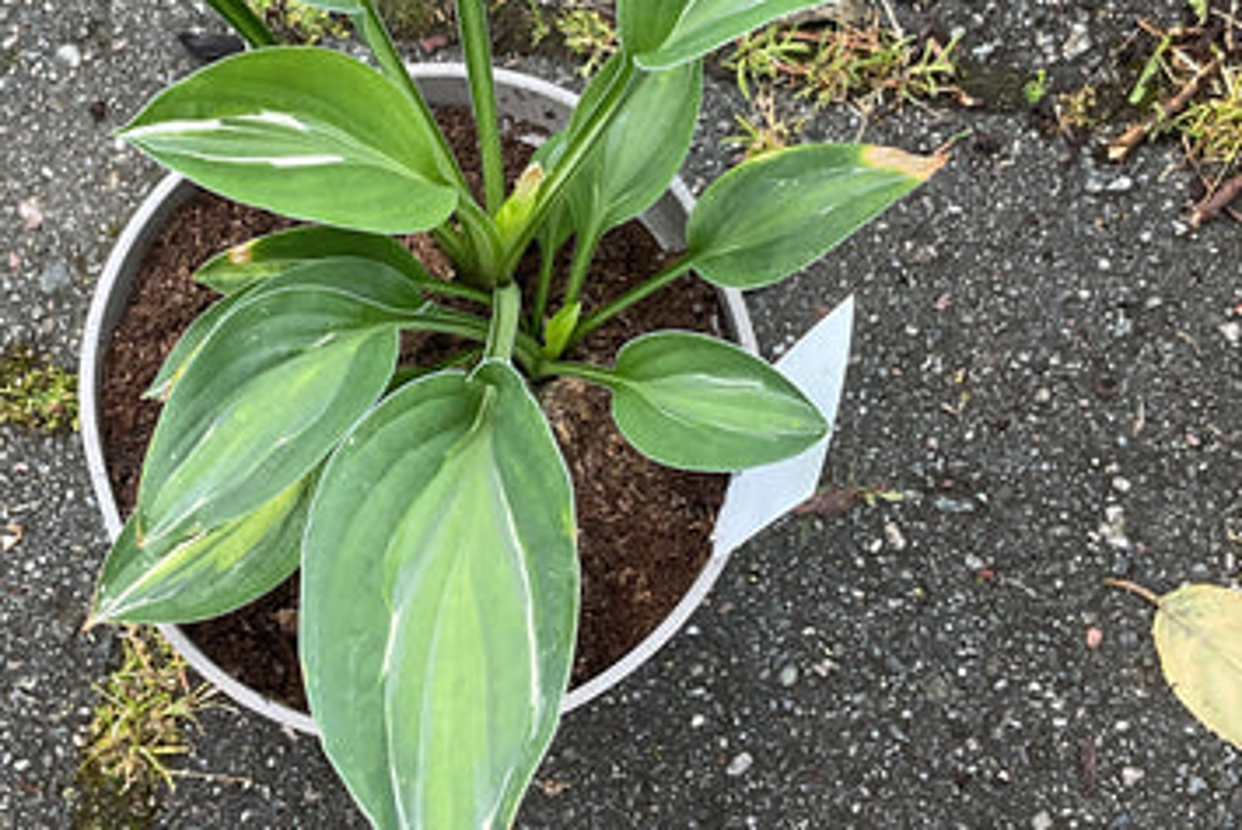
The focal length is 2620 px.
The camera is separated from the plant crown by 19.4 inches.
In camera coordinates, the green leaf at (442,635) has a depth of 19.0 inches.
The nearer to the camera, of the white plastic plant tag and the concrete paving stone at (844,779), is the white plastic plant tag.
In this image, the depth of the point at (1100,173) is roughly 27.9 inches.
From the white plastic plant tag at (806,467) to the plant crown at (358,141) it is 5.0 inches.
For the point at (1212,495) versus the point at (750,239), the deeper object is the point at (1212,495).
